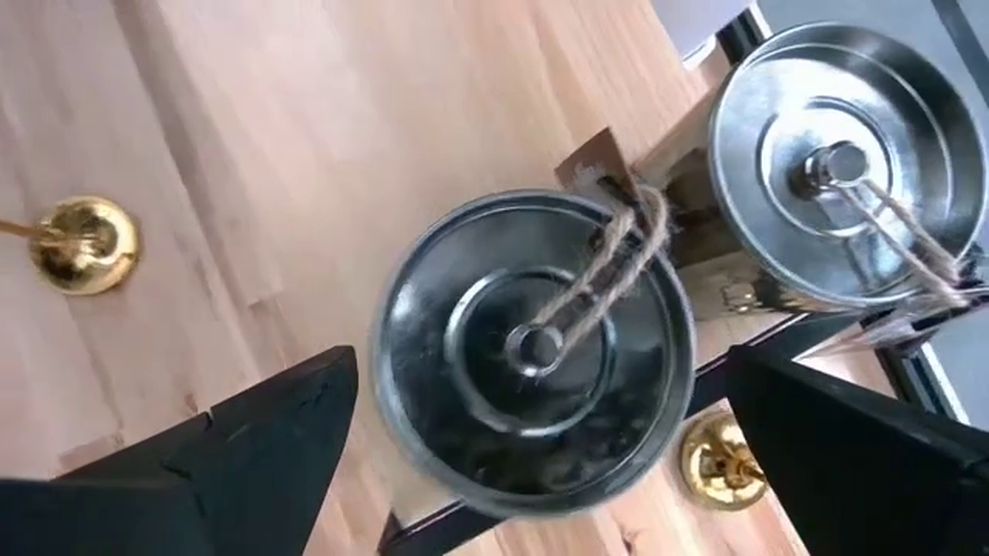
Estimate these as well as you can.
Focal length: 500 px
Determine the lateral and vertical displacement of the end effector required to align it with the knobbed lid at pixel (839, 113) in the gripper's own frame. Report lengths in meters. Answer in a sentence.
Move the gripper 0.079 m right and 0.050 m up.
How far sideways must you move the gripper to be aligned with the gold holder at pixel (84, 244) (meters)? Tell me briefly.
About 0.284 m left, I think.
Need depth of the gold holder at pixel (84, 244) from the camera. Report lengths in meters. Tell me briefly.
0.322 m or so.
